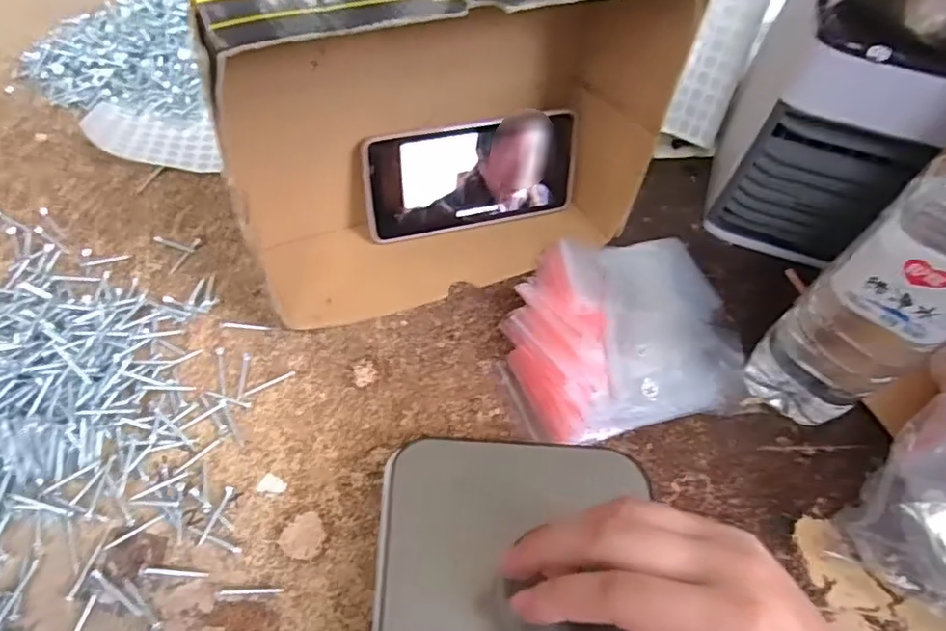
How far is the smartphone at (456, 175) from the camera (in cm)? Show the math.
Edges: (367, 193), (571, 155)
True size across the view ≈ 15.6 cm
Size in the image = √((571 - 367)² + (193 - 155)²) = 208 px
Focal length ≈ 580 px
Distance = focal length × true size / size in the image = 580 × 15.6 / 208 = 43.5 cm
